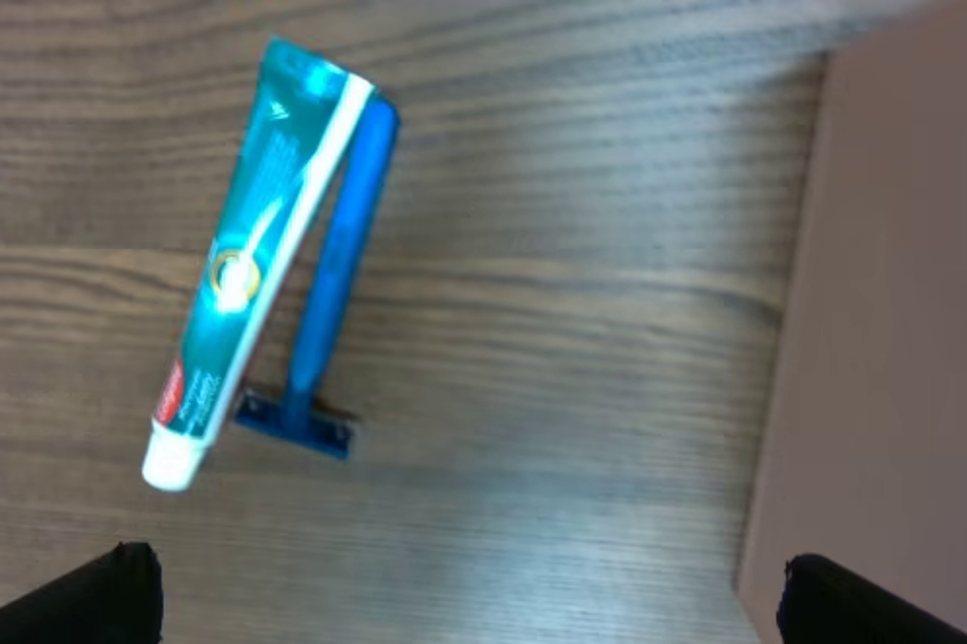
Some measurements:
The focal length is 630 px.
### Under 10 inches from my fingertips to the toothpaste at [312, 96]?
Yes

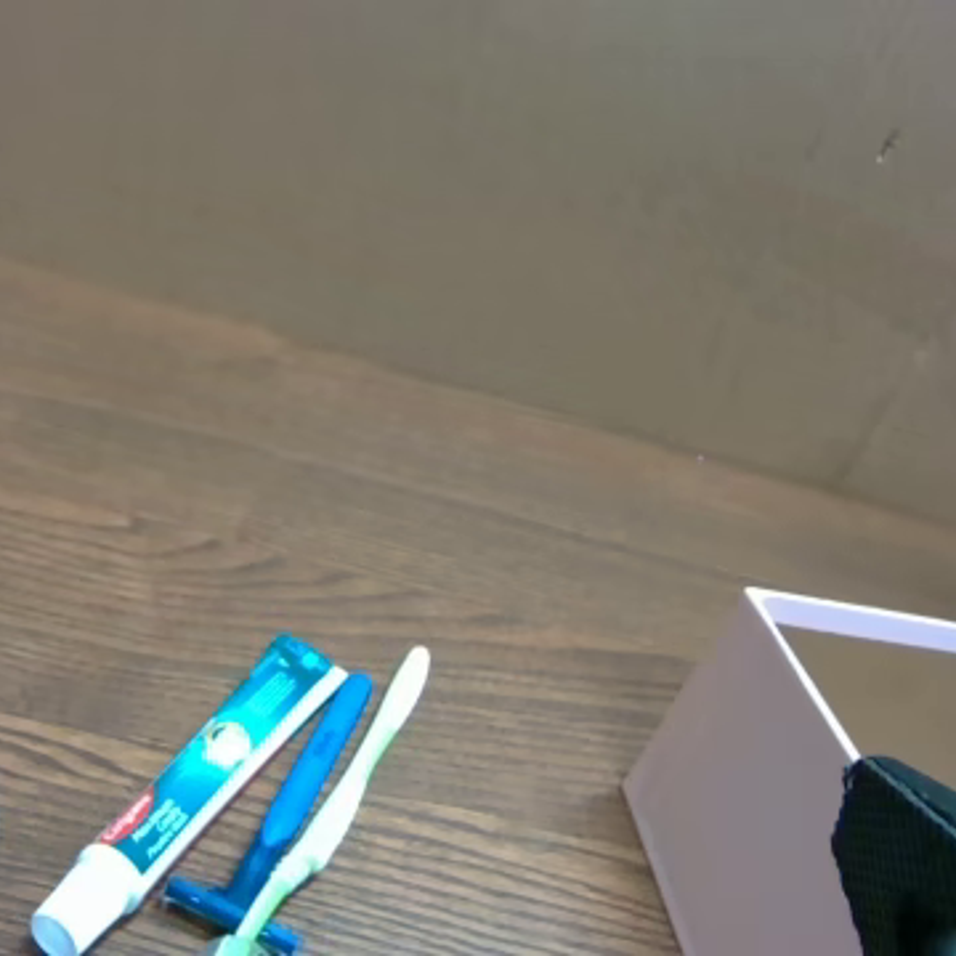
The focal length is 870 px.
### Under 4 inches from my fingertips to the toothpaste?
No

